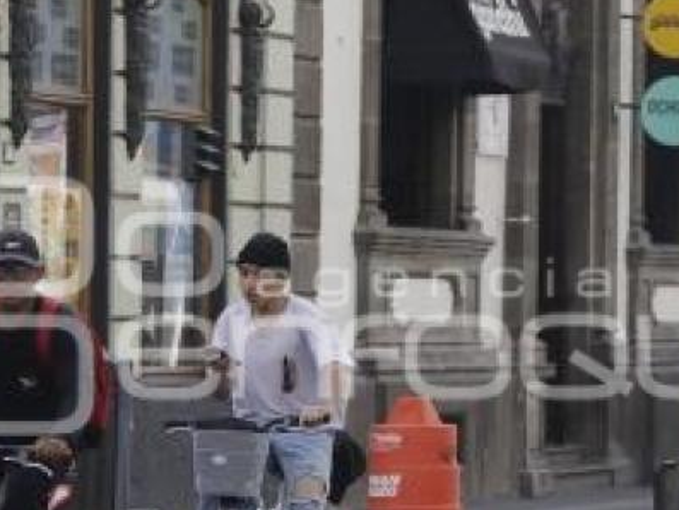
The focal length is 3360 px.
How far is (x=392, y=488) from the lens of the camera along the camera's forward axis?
53.2 feet

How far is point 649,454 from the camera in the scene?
106 ft

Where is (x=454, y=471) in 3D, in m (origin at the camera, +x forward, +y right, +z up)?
(16.34, 0.56, -1.05)

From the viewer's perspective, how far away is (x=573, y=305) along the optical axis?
31.2m

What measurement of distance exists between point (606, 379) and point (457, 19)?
5.40 meters

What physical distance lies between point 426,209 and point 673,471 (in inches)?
188

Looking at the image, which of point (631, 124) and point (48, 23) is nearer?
point (48, 23)

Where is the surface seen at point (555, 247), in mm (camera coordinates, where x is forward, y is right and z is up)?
(31546, 2024, 72)

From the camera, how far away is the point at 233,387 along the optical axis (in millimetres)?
13958

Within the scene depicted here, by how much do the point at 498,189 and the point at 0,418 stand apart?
59.5 ft

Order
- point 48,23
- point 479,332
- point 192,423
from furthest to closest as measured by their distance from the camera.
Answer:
point 479,332 > point 48,23 > point 192,423

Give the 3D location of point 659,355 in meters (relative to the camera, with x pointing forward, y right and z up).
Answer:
(32.78, 3.12, -0.98)

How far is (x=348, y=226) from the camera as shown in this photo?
26.6 metres

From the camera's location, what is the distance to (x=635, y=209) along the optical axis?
32390 mm

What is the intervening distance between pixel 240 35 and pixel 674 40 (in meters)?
8.06

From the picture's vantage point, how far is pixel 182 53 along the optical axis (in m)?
23.9

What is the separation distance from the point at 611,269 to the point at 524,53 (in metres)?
4.29

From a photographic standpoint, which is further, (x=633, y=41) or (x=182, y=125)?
(x=633, y=41)

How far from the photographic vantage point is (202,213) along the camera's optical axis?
79.7ft

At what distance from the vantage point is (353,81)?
1047 inches

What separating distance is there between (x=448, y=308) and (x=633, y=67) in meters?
5.35

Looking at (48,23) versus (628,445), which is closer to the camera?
(48,23)

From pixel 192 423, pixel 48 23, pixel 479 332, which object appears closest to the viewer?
pixel 192 423
